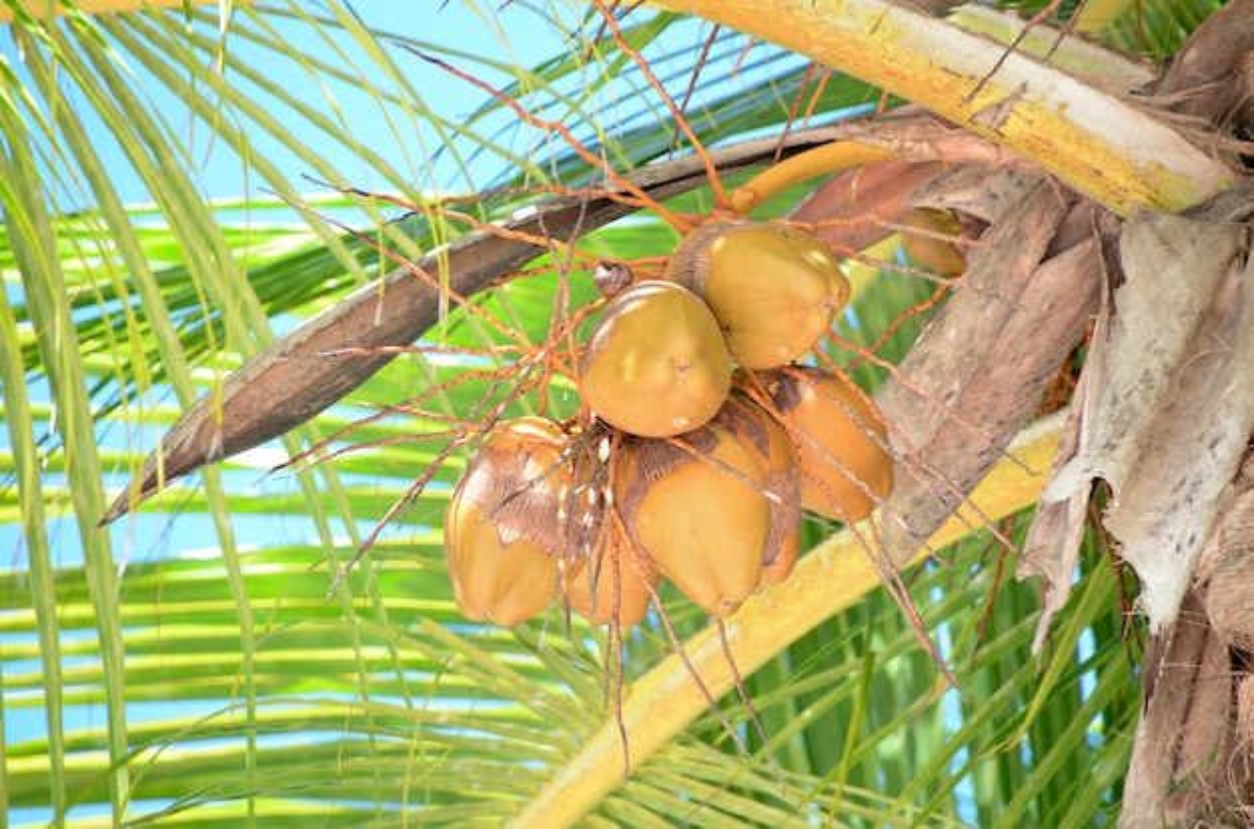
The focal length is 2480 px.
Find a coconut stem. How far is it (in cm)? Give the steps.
Location: (804, 171)
Edges: (732, 199), (892, 151)
Apparent size = sqrt((892 - 732)^2 + (199 - 151)^2) = 167 px
Physical size: about 19.5 cm
Depth = focal length * physical size / apparent size = 2480 * 19.5 / 167 = 289.6 cm
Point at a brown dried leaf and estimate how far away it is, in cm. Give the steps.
Location: (389, 323)
Edges: (101, 521), (828, 131)
Apparent size = sqrt((828 - 101)^2 + (521 - 131)^2) = 825 px
Physical size: about 87.0 cm
Depth = focal length * physical size / apparent size = 2480 * 87.0 / 825 = 261.5 cm
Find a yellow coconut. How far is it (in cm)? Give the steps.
Location: (511, 523)
Edges: (495, 621), (531, 417)
Apparent size = sqrt((531 - 495)^2 + (621 - 417)^2) = 207 px
Physical size: about 21.6 cm
Depth = focal length * physical size / apparent size = 2480 * 21.6 / 207 = 258.8 cm
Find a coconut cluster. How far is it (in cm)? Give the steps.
Location: (678, 443)
Edges: (469, 615), (846, 299)
Apparent size = sqrt((846 - 469)^2 + (615 - 299)^2) = 492 px
Physical size: about 50.2 cm
Depth = focal length * physical size / apparent size = 2480 * 50.2 / 492 = 253.0 cm
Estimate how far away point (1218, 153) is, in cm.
283.3
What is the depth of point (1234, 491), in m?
2.752
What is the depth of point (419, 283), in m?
2.669
